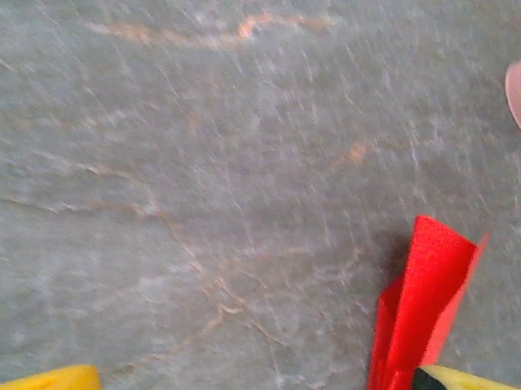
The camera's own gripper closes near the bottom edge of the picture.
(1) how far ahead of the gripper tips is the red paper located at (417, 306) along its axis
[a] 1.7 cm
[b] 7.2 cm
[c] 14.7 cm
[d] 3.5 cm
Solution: [c] 14.7 cm
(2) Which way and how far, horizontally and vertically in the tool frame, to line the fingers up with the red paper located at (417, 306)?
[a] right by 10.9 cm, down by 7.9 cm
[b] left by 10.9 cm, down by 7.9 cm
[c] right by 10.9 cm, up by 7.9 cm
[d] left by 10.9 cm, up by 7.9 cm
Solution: [a] right by 10.9 cm, down by 7.9 cm
